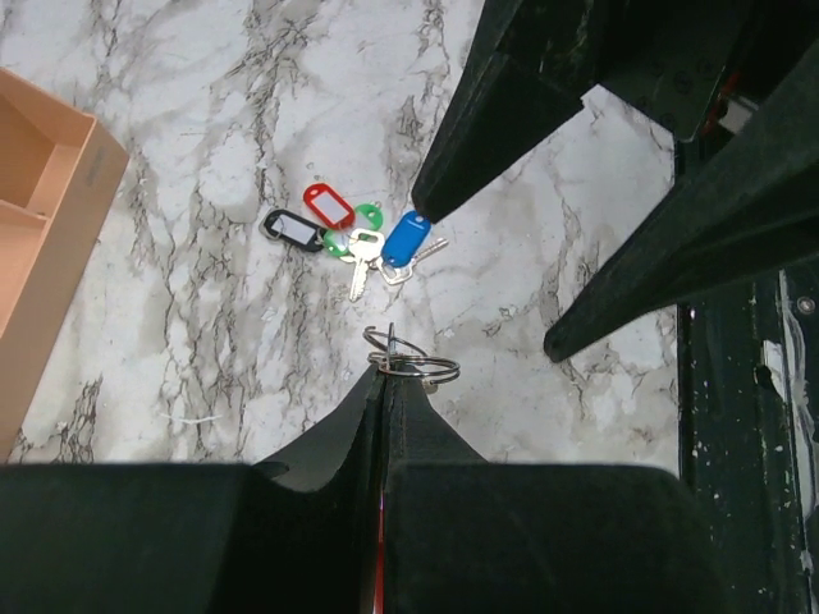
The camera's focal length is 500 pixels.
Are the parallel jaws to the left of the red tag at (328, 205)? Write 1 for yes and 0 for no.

0

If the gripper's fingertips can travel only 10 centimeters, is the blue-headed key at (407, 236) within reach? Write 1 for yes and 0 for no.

0

